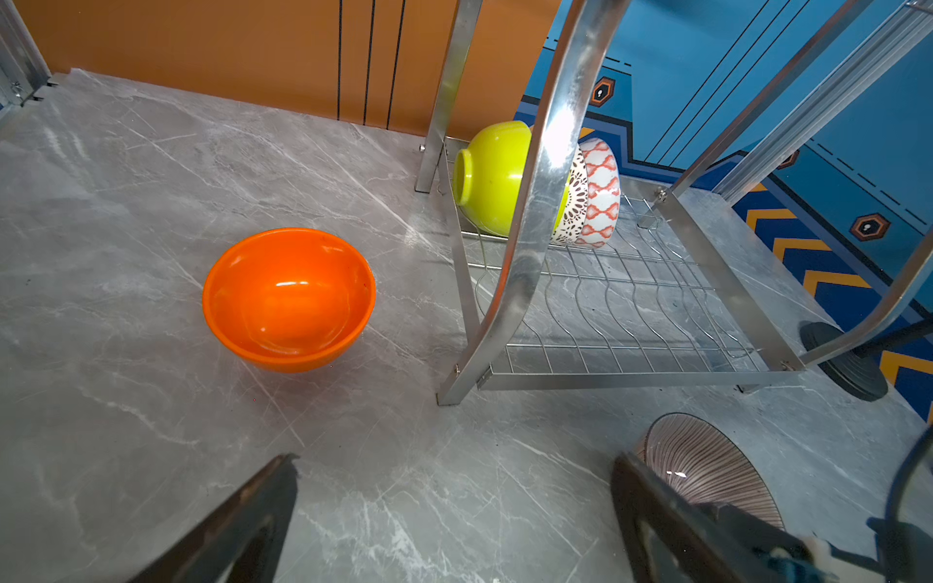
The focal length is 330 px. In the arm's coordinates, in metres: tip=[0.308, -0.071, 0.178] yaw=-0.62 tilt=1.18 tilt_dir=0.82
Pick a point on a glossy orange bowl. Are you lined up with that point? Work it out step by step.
Glossy orange bowl: pixel (287, 298)
Spot straight below the gripper: (382, 530)
Offset right in the image ≈ -0.100 m
Offset up in the image ≈ 0.140 m
Image right, in the arm's axes = (cos(yaw), sin(yaw)) = (cos(-0.62), sin(-0.62)) = (0.814, -0.581)
Image up, in the arm's axes = (-sin(yaw), cos(yaw)) = (0.581, 0.814)
Move = offset right * image right + offset up * image up = -0.100 * (0.814, -0.581) + 0.140 * (0.581, 0.814) = (0.000, 0.172) m
Goal = tip + move = (0.308, -0.071) + (0.000, 0.172) = (0.308, 0.101) m
Distance to move = sqrt(0.000^2 + 0.172^2) = 0.172 m
Lined up (within 0.02 m)? 0.172 >= 0.02, so no
